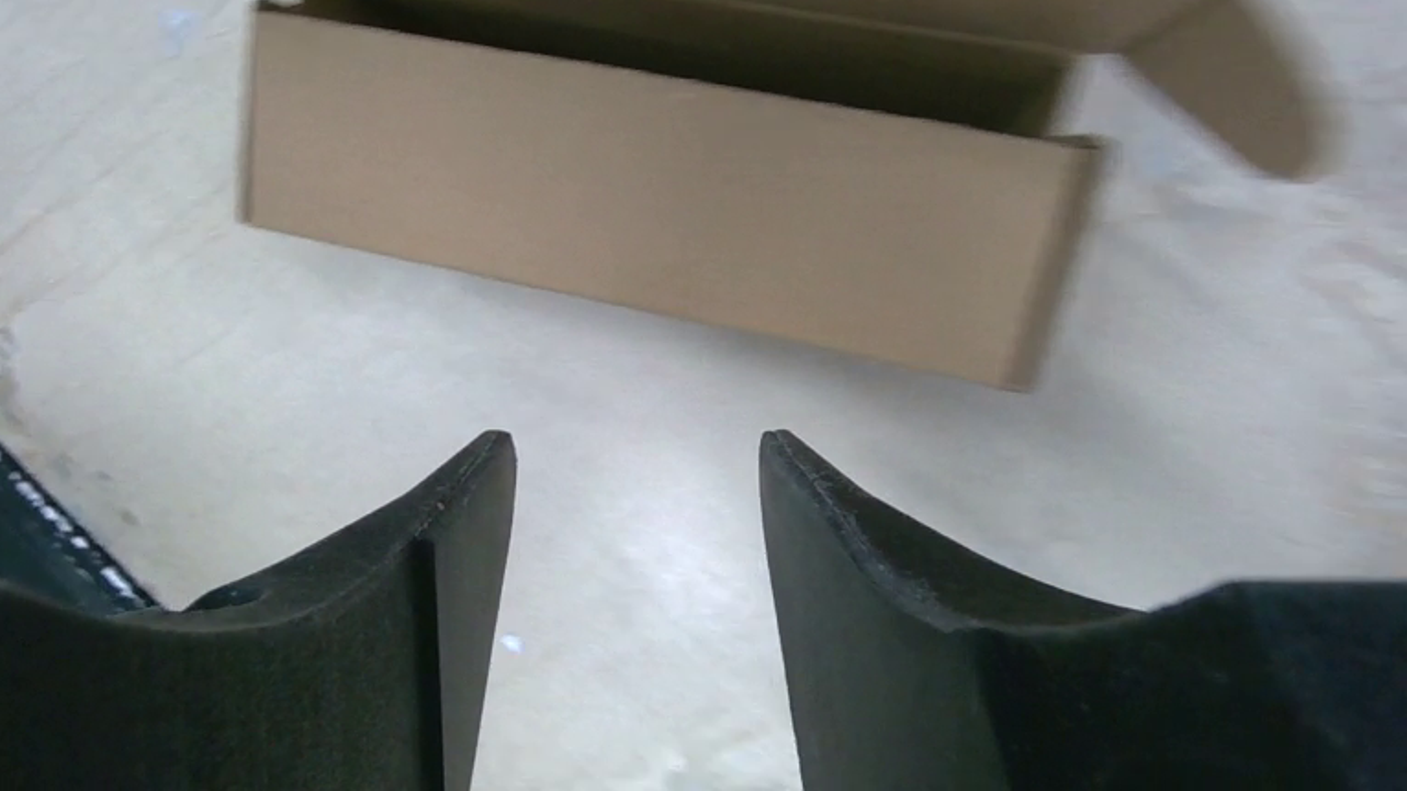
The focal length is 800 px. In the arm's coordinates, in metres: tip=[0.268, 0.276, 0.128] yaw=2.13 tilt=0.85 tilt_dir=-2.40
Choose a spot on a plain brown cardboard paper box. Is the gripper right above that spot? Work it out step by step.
Plain brown cardboard paper box: pixel (689, 112)
Going straight down, the gripper lands at: (708, 389)
Gap right in the image: about 0.008 m (measured parallel to the ground, though from here the point appears left of the landing spot)
Gap up in the image: about 0.065 m
Image right, in the arm's axes = (cos(yaw), sin(yaw)) = (cos(2.13), sin(2.13)) = (-0.531, 0.848)
Image up, in the arm's axes = (-sin(yaw), cos(yaw)) = (-0.848, -0.531)
Move = gap right * image right + gap up * image up = 0.008 * (-0.531, 0.848) + 0.065 * (-0.848, -0.531) = (-0.059, -0.028) m
Target = tip + move = (0.268, 0.276) + (-0.059, -0.028) = (0.209, 0.248) m
Length of the move = sqrt((-0.059)^2 + (-0.028)^2) = 0.065 m
Lined up (within 0.02 m)? 0.065 >= 0.02, so no
